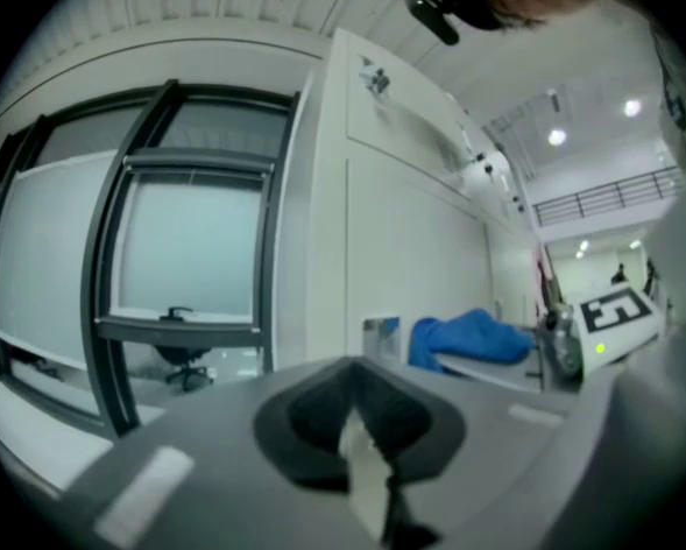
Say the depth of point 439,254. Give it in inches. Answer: About 7.6 inches from the camera.
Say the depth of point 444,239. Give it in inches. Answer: About 7.9 inches from the camera.
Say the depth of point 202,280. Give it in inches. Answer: About 26.6 inches from the camera.
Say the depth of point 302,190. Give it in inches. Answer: About 6.5 inches from the camera.
